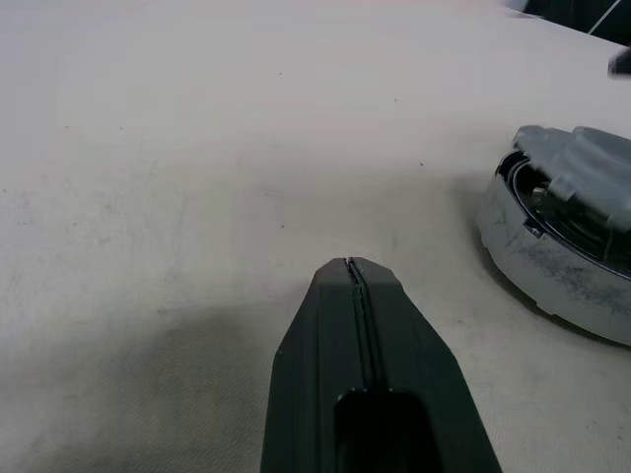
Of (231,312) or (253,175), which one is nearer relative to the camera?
(231,312)

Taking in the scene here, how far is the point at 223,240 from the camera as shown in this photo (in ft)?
0.440

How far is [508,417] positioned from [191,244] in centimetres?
10.8

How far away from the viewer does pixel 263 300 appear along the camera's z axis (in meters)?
0.118

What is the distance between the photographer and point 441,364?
0.061 m

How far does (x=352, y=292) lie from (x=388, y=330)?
0.037 feet

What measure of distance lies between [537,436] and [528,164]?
90 millimetres

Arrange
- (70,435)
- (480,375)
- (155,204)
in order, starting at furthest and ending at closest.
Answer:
(155,204), (480,375), (70,435)

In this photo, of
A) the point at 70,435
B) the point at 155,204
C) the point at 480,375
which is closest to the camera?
the point at 70,435

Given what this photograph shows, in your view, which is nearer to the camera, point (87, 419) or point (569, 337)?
point (87, 419)

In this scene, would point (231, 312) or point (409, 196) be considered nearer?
point (231, 312)

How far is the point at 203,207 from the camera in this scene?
145mm

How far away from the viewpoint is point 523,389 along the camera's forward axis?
110 mm

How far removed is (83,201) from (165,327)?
0.217 feet

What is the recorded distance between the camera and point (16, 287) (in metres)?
0.110

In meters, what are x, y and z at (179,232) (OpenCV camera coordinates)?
(-0.047, -0.002, 0.135)

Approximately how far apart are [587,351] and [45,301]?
167 millimetres

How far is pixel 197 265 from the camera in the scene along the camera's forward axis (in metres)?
0.125

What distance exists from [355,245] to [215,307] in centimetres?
5.5

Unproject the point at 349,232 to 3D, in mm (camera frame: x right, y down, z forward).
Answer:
(13, -3, 147)

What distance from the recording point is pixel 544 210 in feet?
0.419

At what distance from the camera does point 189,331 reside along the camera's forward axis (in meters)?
0.107

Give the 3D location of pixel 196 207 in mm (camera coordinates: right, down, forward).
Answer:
(-44, -12, 145)
